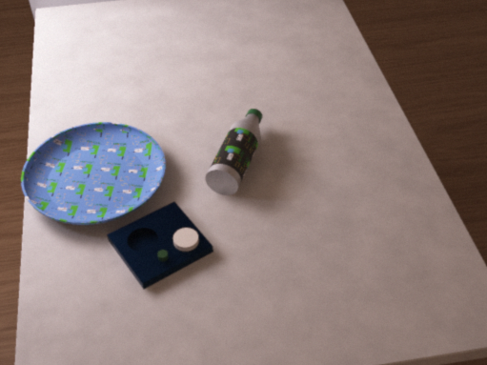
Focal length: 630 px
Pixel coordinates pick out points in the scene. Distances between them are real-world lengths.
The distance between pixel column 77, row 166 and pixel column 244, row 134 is 0.306 m.
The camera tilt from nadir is 44 deg.
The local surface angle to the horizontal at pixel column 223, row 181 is 90 deg.
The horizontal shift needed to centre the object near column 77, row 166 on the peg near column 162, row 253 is 0.229 m.
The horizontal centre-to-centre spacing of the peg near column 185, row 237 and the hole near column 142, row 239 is 0.070 m.
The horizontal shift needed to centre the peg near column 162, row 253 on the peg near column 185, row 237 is 0.047 m.
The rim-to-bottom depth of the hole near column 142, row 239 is 0.013 m.
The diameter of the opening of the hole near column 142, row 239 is 0.050 m.
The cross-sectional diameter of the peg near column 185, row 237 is 0.040 m.
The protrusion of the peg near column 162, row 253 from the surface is 0.009 m.
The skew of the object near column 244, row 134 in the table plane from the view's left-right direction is 72 deg.
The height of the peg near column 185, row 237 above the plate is 0.010 m.
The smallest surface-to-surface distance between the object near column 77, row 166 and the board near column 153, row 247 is 0.015 m.
